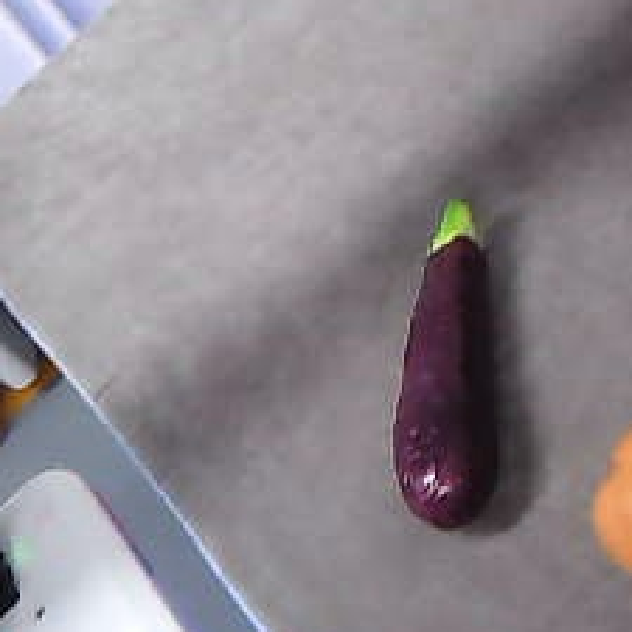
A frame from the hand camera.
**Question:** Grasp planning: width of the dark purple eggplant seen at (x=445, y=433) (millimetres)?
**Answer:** Approximately 40 millimetres.

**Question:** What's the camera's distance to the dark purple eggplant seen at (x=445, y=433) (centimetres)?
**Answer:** Approximately 53 centimetres.

